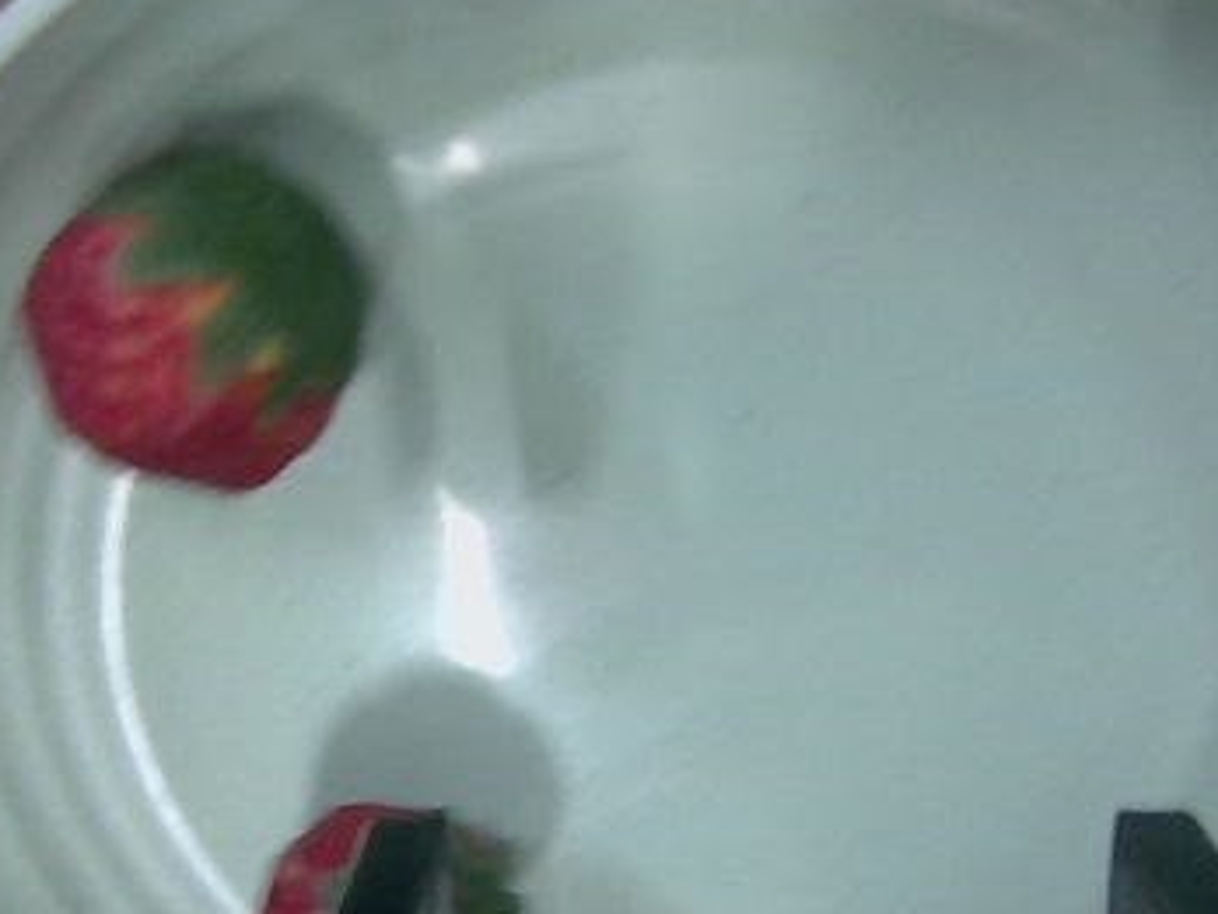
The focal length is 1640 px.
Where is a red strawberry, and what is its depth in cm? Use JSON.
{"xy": [197, 302], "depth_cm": 14.5}
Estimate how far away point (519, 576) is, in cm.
18.5
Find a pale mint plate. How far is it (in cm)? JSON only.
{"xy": [1006, 362], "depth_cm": 17.2}
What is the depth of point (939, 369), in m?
0.17
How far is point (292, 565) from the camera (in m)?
0.18
